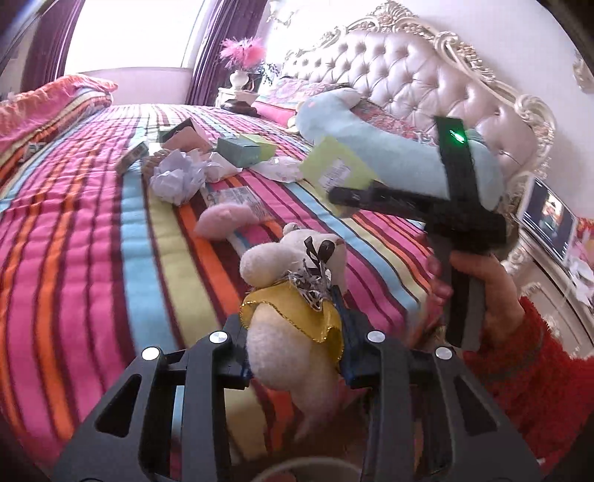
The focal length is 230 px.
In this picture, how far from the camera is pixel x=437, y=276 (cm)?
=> 17.5cm
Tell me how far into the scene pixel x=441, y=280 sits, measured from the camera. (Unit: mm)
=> 173mm
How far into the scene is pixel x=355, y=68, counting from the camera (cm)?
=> 96.2cm
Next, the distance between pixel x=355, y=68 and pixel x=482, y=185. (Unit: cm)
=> 93.3cm
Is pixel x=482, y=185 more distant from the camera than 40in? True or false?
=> False
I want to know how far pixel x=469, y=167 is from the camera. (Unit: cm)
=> 13.4cm
